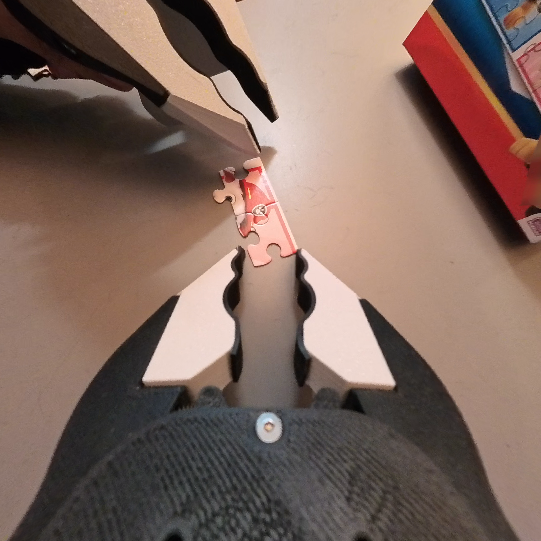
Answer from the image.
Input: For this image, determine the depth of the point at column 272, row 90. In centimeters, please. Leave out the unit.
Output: 18.8
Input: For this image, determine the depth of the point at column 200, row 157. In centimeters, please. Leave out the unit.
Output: 17.3
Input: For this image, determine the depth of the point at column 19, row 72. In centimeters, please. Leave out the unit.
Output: 16.7
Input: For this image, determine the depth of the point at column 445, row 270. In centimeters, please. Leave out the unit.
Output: 15.5
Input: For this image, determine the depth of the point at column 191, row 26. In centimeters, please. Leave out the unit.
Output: 12.5
